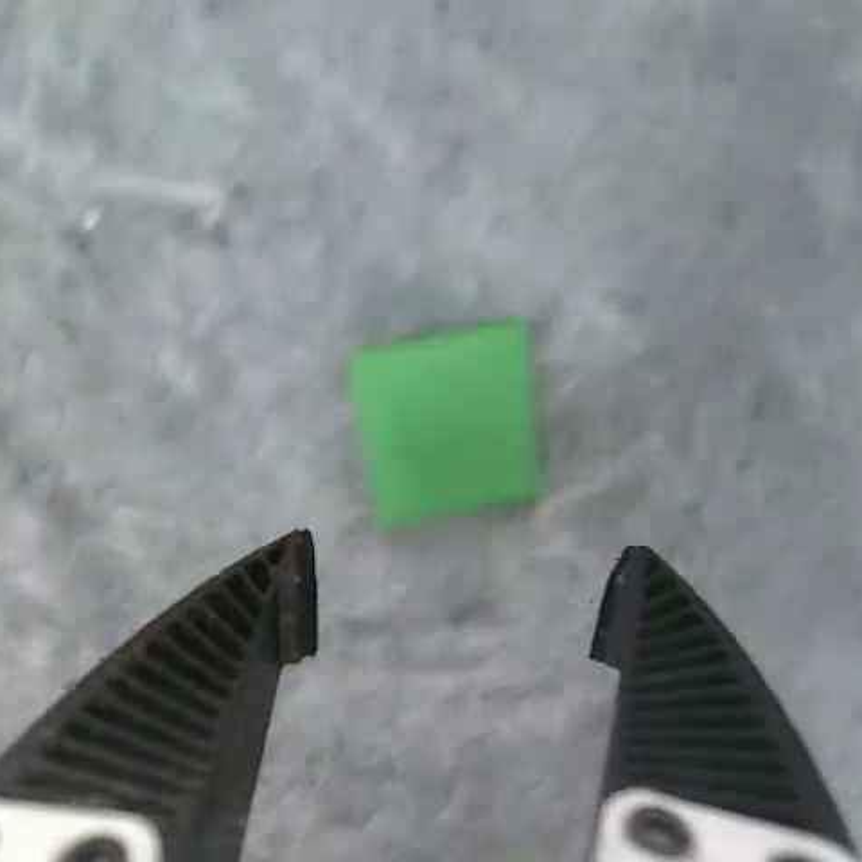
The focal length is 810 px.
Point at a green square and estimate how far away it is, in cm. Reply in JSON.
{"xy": [448, 422], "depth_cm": 16.5}
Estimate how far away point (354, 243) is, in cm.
16.2
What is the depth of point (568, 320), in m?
0.173
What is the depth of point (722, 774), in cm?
8.3
